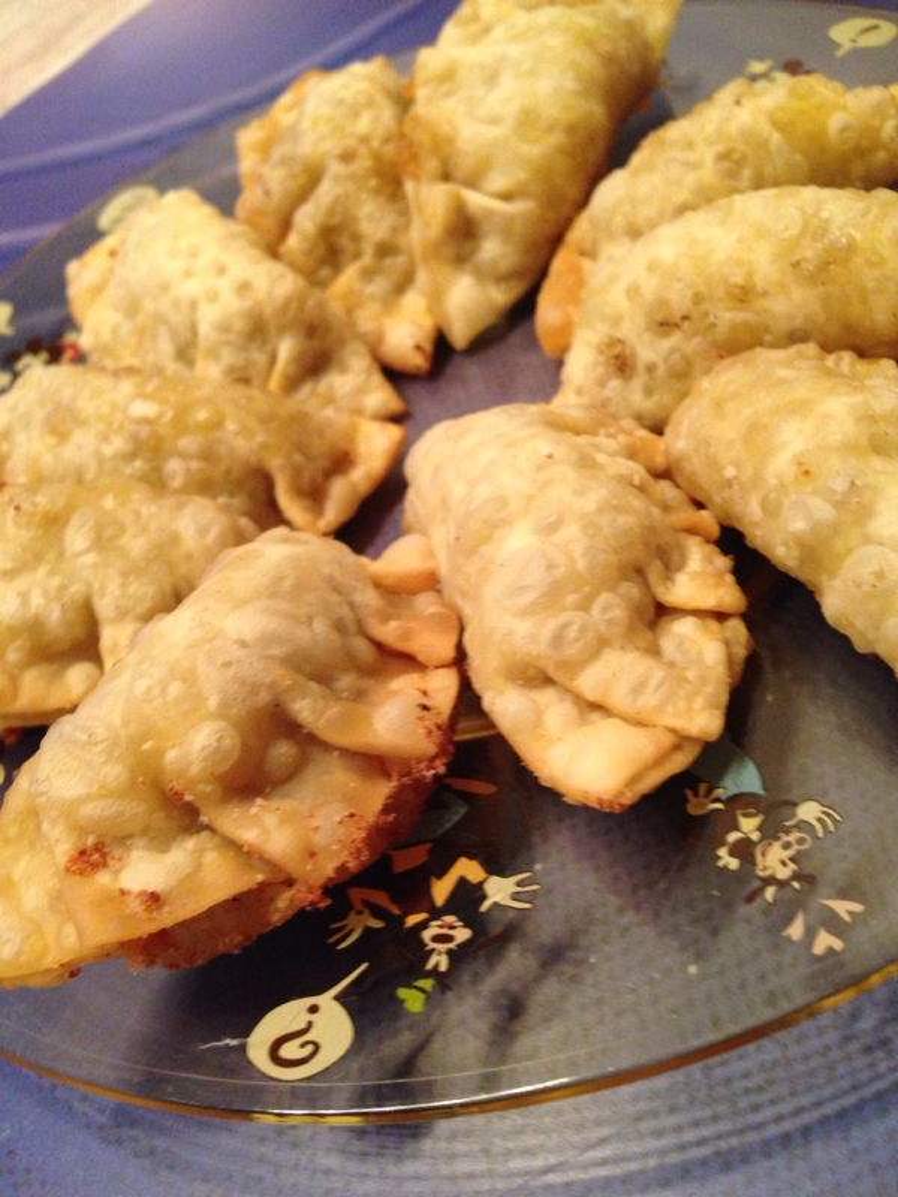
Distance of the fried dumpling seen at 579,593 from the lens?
11.4 inches
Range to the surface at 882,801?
10.9 inches
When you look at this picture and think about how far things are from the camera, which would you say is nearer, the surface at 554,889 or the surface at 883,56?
The surface at 554,889
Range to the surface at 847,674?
11.7 inches
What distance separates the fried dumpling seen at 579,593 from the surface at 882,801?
2.8 inches
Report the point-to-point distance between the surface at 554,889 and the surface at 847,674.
2.9 inches
